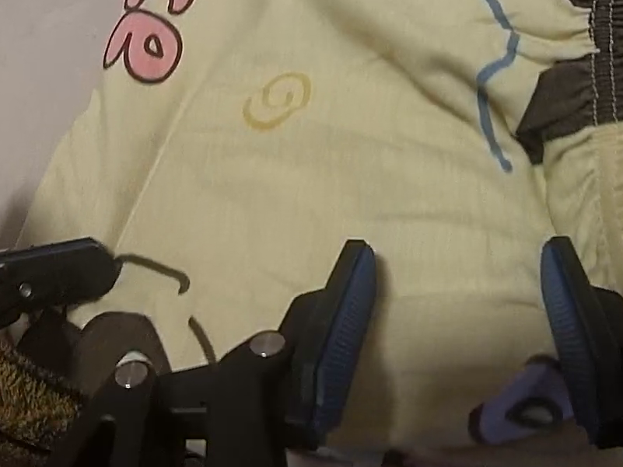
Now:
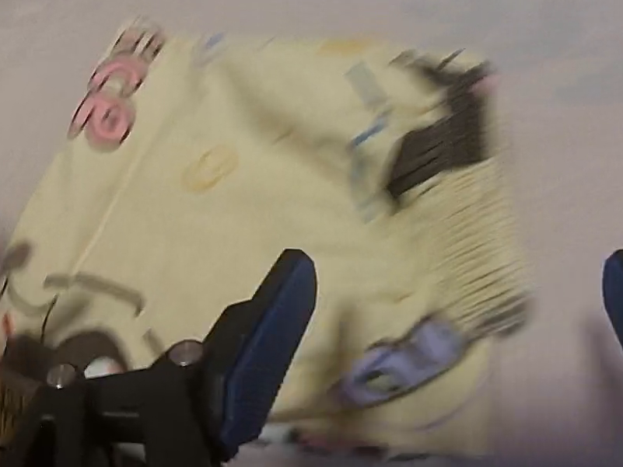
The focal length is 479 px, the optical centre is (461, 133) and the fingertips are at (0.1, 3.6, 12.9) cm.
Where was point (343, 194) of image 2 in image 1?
[464, 132]
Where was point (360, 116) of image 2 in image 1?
[481, 30]
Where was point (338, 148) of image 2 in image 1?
[453, 71]
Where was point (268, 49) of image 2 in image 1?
out of view
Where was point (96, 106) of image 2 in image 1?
[135, 28]
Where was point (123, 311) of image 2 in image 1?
[166, 287]
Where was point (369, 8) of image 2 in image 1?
out of view
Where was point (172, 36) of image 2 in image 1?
out of view
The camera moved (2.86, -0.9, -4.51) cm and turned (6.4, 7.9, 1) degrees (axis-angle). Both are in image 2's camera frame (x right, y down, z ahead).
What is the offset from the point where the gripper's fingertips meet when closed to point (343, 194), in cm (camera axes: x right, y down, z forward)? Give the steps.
In image 1: (464, 132)
Lens distortion: small
Without the rotation = (464, 132) rotated by (-6.4, -7.9, -1) degrees = (398, 187)
Shift in x = 398 - 343 = 55 px
Pixels from centre = 398 - 461 = -63 px
Depth = (focal length × move right - pixels from centre × move ahead) / shift = (479 × 2.86 - (-63) × (-4.51)) / 55 = (1369.94 - 284.13) / 55 = 1085.81 / 55 = 19.7 cm
Right of the camera = (x - centre x) × depth / focal length = (343 - 461) × 19.7 / 479 = -4.9 cm
Down from the camera = (y - centre y) × depth / focal length = (194 - 133) × 19.7 / 479 = 2.5 cm
From the fingertips = (right, down, depth) - fingertips = (-4.9, 2.5, 19.7) - (0.1, 3.6, 12.9) = (-5.0, -1.1, 6.8) cm
Between the fingers? no
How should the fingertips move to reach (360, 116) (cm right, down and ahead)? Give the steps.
In image 1: (481, 30)
Lens distortion: small
Without the rotation = (481, 30) rotated by (-6.4, -7.9, -1) degrees = (414, 85)
Shift in x = 414 - 360 = 54 px
Pixels from centre = 414 - 461 = -47 px
Depth = (focal length × move right - pixels from centre × move ahead) / shift = (479 × 2.86 - (-47) × (-4.51)) / 54 = (1369.94 - 211.97) / 54 = 1157.97 / 54 = 21.4 cm
Right of the camera = (x - centre x) × depth / focal length = (360 - 461) × 21.4 / 479 = -4.5 cm
Down from the camera = (y - centre y) × depth / focal length = (116 - 133) × 21.4 / 479 = -0.8 cm
From the fingertips = (right, down, depth) - fingertips = (-4.5, -0.8, 21.4) - (0.1, 3.6, 12.9) = (-4.6, -4.4, 8.5) cm
Between the fingers? no
